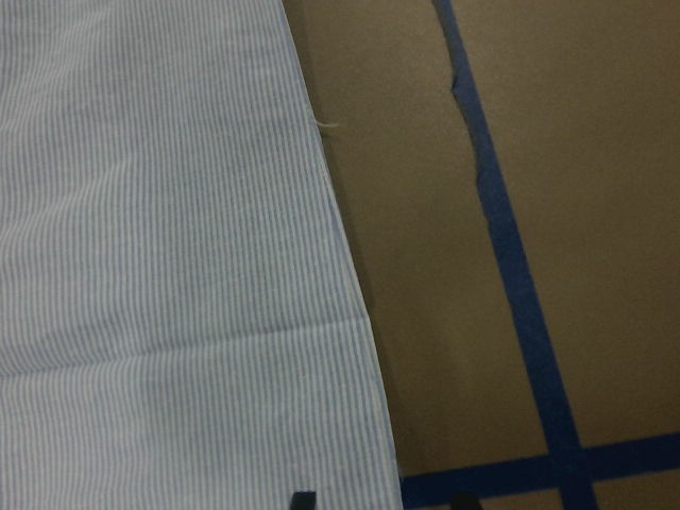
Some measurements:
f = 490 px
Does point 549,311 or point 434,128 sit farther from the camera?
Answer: Point 434,128.
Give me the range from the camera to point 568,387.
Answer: About 0.161 m.
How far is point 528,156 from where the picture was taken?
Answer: About 0.183 m.
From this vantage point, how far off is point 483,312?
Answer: About 0.172 m.
